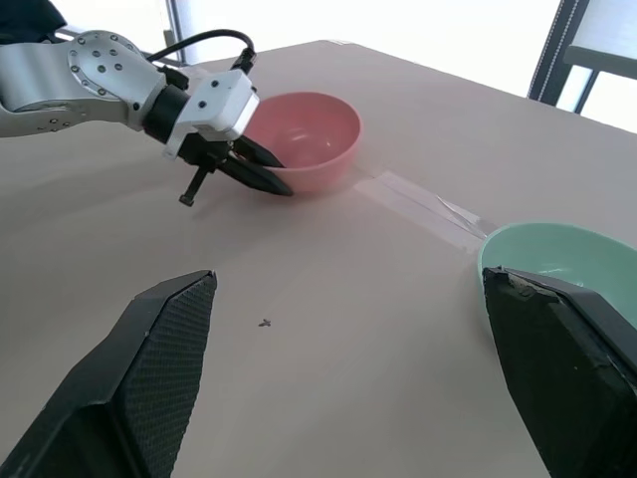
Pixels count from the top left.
Depth reading at the spot at <530, 254>?
[A] 7 cm
[B] 60 cm
[C] 29 cm
[D] 14 cm
C
Depth reading at the pink bowl at pixel <310, 134>?
[A] 46 cm
[B] 100 cm
A
Depth reading at the spot at <507, 373>?
[A] 12 cm
[B] 9 cm
B
Depth reading at the spot at <512, 241>?
[A] 47 cm
[B] 17 cm
[C] 29 cm
C
Depth reading at the spot at <537, 413>?
[A] 2 cm
[B] 7 cm
[C] 4 cm
[D] 1 cm
B
Depth reading at the spot at <466, 292>?
[A] 32 cm
[B] 60 cm
A
